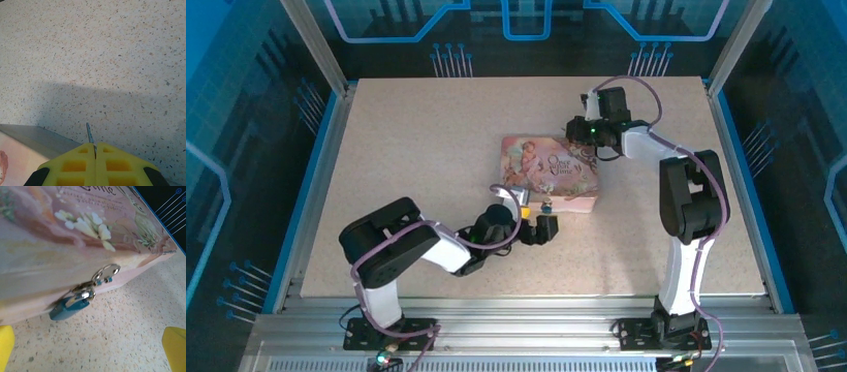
left/right shift for the padlock at (67, 309) (inches; use signs: + is right) = -0.6
the padlock at (67, 309) approach-axis distance ahead of gripper (inches) = 0.7
up-down alignment to the padlock at (67, 309), tool frame (inches; use signs: + is up) = 0.2
